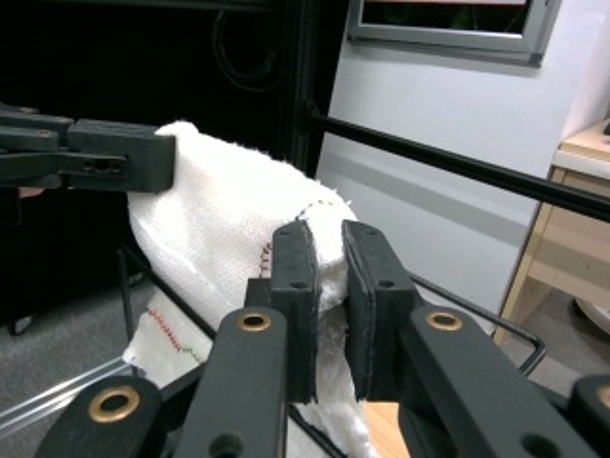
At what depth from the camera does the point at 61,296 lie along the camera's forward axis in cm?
137.8

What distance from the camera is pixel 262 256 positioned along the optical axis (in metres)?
0.148

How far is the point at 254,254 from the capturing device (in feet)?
0.500

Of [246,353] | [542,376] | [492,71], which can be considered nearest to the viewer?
[246,353]

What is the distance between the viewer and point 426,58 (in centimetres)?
127.2

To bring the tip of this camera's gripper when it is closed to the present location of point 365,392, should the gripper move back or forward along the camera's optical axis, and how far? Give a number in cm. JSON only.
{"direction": "back", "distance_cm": 2.9}

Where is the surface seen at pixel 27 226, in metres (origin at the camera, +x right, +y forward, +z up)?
(-0.822, 1.188, 0.008)

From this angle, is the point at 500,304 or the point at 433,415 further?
the point at 500,304

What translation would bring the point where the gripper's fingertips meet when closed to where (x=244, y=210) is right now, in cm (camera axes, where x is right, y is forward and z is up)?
(-2.7, 4.0, 1.3)

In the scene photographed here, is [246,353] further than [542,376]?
No

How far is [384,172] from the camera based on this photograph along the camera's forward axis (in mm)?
1531

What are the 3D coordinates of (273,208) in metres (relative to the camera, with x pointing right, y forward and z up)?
(-0.011, 0.139, 0.007)

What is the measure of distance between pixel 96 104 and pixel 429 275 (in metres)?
1.202

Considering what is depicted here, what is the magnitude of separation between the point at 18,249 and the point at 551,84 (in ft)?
5.088

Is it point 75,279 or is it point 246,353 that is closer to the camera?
point 246,353

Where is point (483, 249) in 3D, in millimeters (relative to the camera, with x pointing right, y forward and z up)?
(565, 1336, -64)

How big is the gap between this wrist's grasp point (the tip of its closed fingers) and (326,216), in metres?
0.017

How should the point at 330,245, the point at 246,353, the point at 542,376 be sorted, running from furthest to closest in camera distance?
1. the point at 542,376
2. the point at 330,245
3. the point at 246,353

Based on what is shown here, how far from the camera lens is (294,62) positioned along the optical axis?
127.3cm

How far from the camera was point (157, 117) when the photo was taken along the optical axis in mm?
1219

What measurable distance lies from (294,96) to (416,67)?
0.389 metres

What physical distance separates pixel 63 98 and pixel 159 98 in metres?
0.259

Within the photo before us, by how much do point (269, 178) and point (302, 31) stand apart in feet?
4.001

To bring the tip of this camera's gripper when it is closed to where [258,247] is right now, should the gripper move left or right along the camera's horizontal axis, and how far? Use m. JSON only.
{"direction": "left", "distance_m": 0.021}

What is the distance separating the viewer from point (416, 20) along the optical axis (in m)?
1.252

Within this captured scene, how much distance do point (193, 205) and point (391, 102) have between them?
1.332 metres

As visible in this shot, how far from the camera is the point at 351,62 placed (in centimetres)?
145.7
